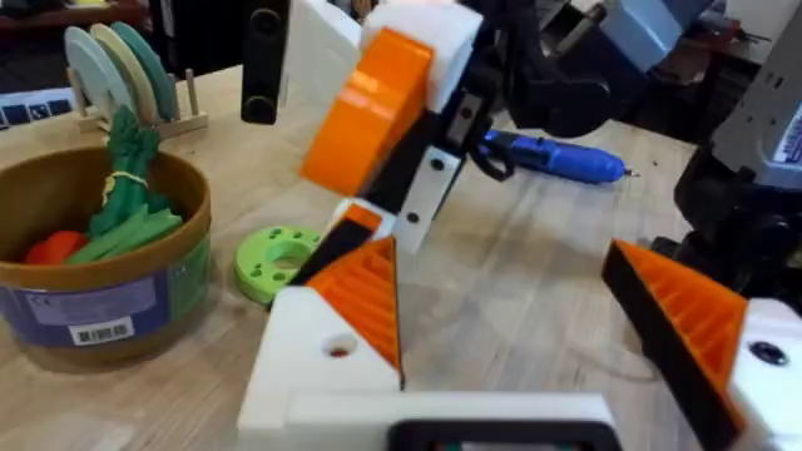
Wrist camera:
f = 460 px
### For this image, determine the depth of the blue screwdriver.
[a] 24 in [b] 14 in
[a] 24 in

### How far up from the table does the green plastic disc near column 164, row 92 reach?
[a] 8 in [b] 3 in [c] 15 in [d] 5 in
[d] 5 in

